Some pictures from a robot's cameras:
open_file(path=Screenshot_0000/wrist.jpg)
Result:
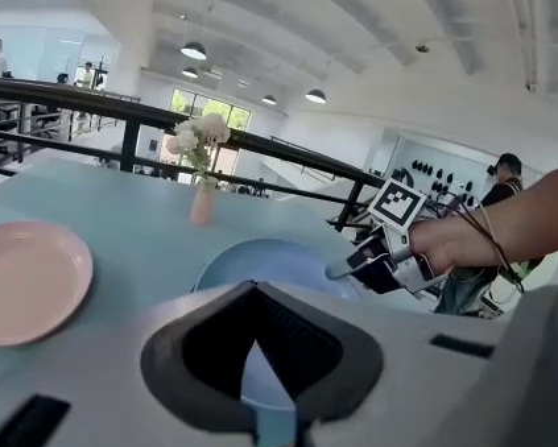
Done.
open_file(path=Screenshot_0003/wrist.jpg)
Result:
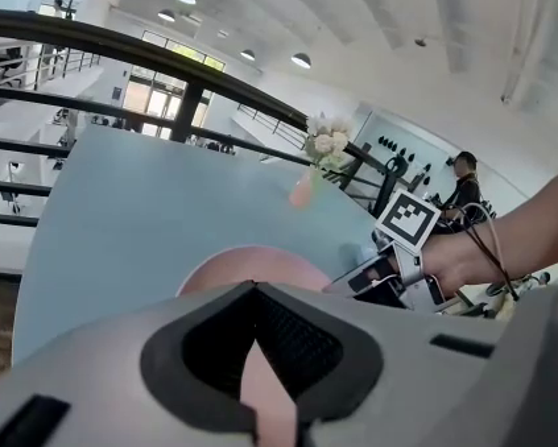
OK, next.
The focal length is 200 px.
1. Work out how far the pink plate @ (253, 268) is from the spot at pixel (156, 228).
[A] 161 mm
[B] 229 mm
[A] 161 mm
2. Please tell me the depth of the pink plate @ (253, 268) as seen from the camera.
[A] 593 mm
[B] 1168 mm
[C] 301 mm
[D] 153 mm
[C] 301 mm
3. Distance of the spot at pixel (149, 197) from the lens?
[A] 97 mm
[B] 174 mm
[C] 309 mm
[C] 309 mm
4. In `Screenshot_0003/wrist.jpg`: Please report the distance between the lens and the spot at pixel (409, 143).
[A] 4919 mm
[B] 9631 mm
[A] 4919 mm
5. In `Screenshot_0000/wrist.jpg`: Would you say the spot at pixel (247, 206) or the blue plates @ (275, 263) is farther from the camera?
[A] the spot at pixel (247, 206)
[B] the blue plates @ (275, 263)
[A] the spot at pixel (247, 206)
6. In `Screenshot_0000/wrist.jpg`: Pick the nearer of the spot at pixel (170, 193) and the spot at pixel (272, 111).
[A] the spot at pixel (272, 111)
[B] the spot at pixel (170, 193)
[B] the spot at pixel (170, 193)
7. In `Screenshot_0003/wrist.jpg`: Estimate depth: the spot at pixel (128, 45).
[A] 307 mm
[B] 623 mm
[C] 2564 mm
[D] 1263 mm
[A] 307 mm
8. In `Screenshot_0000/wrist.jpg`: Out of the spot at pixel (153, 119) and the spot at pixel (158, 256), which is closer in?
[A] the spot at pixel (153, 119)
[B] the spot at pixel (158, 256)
[B] the spot at pixel (158, 256)
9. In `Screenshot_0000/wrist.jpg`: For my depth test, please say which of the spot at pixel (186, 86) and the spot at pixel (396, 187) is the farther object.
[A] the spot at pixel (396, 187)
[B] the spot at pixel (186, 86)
[B] the spot at pixel (186, 86)
